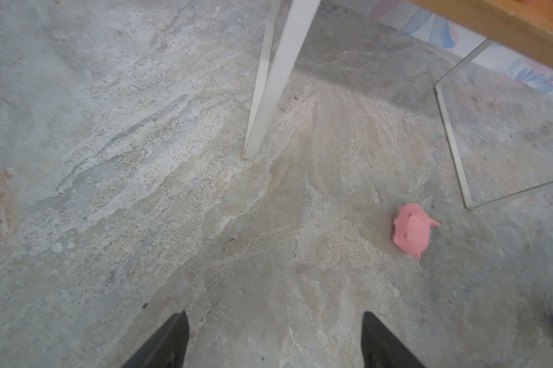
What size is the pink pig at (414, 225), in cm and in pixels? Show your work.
Physical size: about 4.1 cm
Endpoints: (400, 248), (424, 211)
Size in pixels = sqrt((424 - 400)^2 + (248 - 211)^2) = 44 px
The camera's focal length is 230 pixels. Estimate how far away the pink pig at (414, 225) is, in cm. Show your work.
Distance from the camera = focal length * physical size / size in pixels = 230 * 4.1 / 44 = 21.4 cm
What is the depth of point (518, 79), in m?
0.50
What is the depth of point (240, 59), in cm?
26.9
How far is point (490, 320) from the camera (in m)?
0.23
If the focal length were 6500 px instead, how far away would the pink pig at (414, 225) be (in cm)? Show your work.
Distance from the camera = focal length * physical size / size in pixels = 6500 * 4.1 / 44 = 605.7 cm
